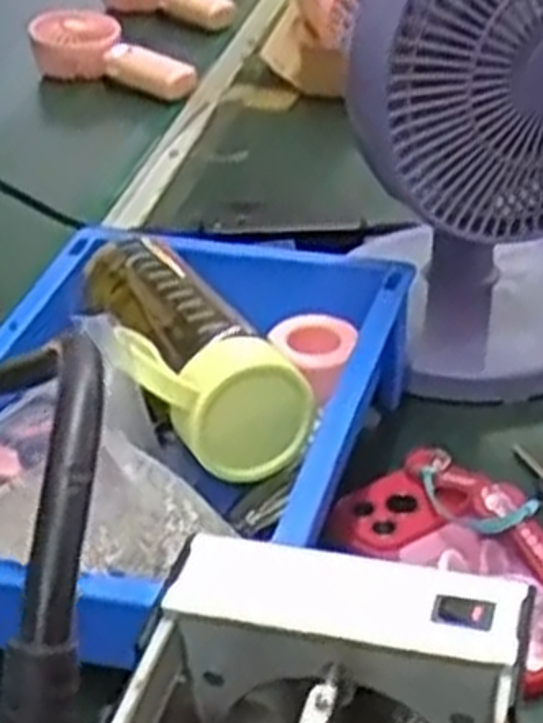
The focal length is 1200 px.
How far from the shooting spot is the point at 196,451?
0.603 meters

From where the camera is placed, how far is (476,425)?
28.93 inches

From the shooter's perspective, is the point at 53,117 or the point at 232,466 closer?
the point at 232,466

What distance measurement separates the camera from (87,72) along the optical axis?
1196 millimetres

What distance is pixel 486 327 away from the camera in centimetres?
77.4

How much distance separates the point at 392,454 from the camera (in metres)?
0.710

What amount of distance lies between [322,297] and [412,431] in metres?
0.101

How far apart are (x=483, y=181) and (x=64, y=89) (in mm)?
636

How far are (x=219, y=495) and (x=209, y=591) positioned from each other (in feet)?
0.668

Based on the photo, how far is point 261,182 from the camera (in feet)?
3.601

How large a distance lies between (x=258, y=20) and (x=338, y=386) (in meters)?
0.705

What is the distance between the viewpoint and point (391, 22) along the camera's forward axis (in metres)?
0.615

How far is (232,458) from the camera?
60.0cm

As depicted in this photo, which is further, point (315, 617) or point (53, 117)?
point (53, 117)

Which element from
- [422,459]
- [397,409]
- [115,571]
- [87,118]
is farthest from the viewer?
[87,118]

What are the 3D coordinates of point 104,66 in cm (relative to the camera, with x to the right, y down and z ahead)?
(-15.3, -27.1, 118.2)

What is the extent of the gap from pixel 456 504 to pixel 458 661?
247 millimetres

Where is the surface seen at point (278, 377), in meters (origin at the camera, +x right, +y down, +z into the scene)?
(0.003, 0.008, 0.598)

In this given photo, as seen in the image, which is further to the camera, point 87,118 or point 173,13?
point 173,13

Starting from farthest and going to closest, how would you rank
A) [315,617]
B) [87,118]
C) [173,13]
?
1. [173,13]
2. [87,118]
3. [315,617]

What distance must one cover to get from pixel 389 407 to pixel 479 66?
21.1 centimetres

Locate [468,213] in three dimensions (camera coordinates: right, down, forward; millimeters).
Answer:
(111, -83, 686)

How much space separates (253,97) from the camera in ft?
3.728
